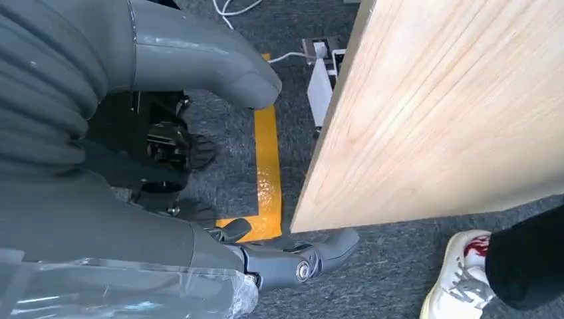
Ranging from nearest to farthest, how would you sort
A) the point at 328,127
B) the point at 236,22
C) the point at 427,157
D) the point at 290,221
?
the point at 328,127
the point at 427,157
the point at 290,221
the point at 236,22

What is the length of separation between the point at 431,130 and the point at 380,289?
0.551 meters

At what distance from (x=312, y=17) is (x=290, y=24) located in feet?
0.307

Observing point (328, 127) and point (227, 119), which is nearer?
point (328, 127)

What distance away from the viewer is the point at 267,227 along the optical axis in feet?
2.454

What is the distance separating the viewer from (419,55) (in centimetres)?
18.0

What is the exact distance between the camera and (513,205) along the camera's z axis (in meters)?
0.743

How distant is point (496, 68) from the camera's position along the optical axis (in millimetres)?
202

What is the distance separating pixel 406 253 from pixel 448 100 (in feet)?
1.999

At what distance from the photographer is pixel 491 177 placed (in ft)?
1.559

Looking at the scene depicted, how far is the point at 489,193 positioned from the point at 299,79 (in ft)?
2.009

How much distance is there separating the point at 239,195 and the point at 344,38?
67.7cm

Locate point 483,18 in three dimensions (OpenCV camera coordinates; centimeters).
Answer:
(11.2, -8.0, 15.9)

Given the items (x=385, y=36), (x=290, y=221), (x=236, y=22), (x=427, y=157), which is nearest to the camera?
(x=385, y=36)

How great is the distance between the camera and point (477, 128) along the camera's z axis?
0.955 ft

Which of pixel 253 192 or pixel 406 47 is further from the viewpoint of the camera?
pixel 253 192

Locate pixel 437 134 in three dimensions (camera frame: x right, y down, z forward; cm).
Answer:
(15.9, -2.8, 29.3)

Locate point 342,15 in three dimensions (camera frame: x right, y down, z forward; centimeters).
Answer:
(22.5, -55.0, 107.8)

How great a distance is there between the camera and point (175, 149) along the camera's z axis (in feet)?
1.112

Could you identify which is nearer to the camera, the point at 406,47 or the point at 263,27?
the point at 406,47

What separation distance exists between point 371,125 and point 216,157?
0.616 metres

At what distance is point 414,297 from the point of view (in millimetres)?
701

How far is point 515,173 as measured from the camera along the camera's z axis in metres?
0.468
